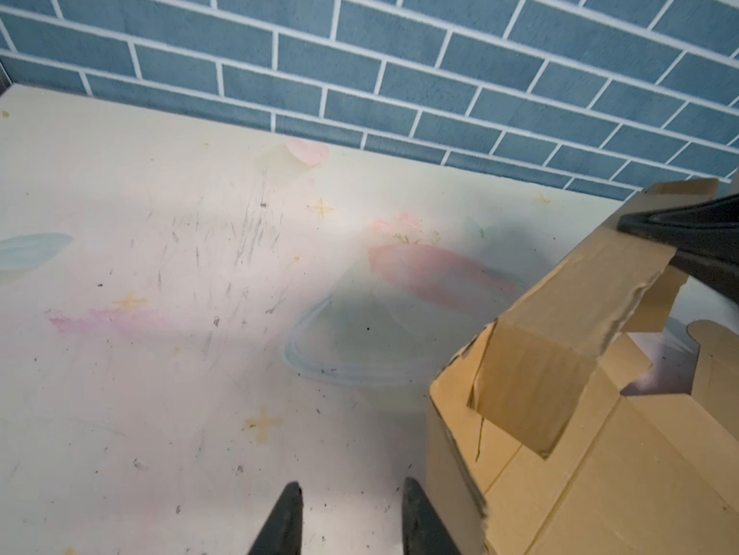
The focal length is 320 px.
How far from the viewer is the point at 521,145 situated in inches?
20.02

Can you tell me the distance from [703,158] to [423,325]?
1.863 ft

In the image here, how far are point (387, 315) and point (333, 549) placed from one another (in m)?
0.17

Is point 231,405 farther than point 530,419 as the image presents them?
Yes

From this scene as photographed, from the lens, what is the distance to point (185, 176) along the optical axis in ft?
1.10

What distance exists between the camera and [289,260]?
307mm

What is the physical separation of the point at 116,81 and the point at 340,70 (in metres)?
0.27

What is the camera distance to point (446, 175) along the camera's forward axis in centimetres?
46.6

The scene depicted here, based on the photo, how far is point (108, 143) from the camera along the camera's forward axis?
33.4 cm

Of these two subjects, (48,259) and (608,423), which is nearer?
(48,259)

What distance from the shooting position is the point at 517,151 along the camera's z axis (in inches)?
20.28

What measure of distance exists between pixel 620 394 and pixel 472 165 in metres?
0.34

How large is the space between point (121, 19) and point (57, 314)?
0.31 metres

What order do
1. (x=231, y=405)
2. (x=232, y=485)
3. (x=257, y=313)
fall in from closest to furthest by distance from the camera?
(x=232, y=485), (x=231, y=405), (x=257, y=313)

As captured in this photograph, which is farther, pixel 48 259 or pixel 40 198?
pixel 40 198

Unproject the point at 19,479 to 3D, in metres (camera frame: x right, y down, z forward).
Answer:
(-0.201, 0.107, 0.163)

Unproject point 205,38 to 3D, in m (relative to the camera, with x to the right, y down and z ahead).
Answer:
(-0.185, -0.247, 0.373)

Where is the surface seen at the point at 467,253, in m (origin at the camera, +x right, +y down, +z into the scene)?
(0.111, -0.023, 0.382)

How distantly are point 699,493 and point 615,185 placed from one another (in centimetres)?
45.2

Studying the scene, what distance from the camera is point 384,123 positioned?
465 mm

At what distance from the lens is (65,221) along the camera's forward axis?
0.882ft

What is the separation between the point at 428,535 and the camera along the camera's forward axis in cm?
6.7

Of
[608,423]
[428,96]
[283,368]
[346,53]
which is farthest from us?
[428,96]
